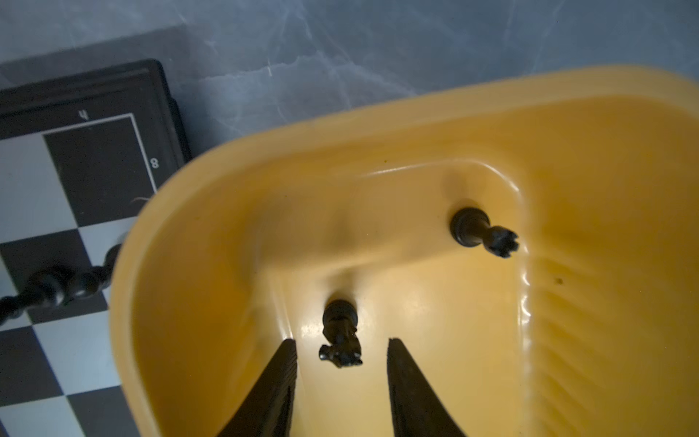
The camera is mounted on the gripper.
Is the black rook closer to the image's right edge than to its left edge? yes
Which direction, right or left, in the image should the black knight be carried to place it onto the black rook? right
